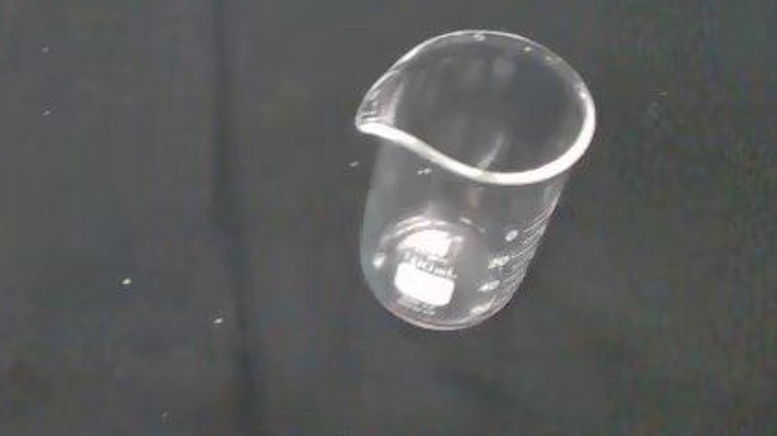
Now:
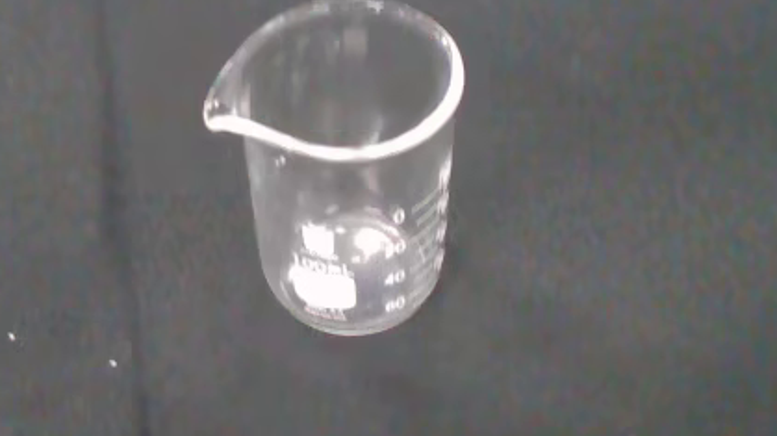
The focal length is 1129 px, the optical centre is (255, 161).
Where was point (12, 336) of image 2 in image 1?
[128, 282]
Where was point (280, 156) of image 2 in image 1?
[426, 168]
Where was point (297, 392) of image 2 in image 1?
[383, 372]
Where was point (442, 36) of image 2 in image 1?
[578, 83]
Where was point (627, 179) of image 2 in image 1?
[688, 226]
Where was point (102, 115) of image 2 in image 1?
[218, 89]
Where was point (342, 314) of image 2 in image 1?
[432, 310]
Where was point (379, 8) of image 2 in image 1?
[529, 48]
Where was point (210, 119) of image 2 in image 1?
[362, 123]
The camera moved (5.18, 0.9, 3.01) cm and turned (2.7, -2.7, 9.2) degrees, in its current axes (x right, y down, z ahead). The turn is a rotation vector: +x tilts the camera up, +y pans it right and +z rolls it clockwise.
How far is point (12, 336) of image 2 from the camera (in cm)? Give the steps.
Same point in image 1: (128, 282)
Lens distortion: small
Without the rotation = (128, 282) rotated by (-2.7, 2.7, -9.2) degrees = (206, 350)
Parallax in x = 206 − 12 = 194 px
Pixels from centre = 206 − 255 = -49 px
Depth = (focal length × move right − pixels from centre × move ahead) ÷ parallax = (1129 × 5.18 − (-49) × 3.01) ÷ 194 = (5848.22 − (-147.49)) ÷ 194 = 5995.71 ÷ 194 = 30.9 cm
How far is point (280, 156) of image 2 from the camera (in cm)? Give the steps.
Same point in image 1: (426, 168)
Lens distortion: small
Without the rotation = (426, 168) rotated by (-2.7, 2.7, -9.2) degrees = (484, 189)
Parallax in x = 484 − 280 = 204 px
Pixels from centre = 484 − 255 = 229 px
Depth = (focal length × move right − pixels from centre × move ahead) ÷ parallax = (1129 × 5.18 − 229 × 3.01) ÷ 204 = (5848.22 − 689.29) ÷ 204 = 5158.93 ÷ 204 = 25.3 cm
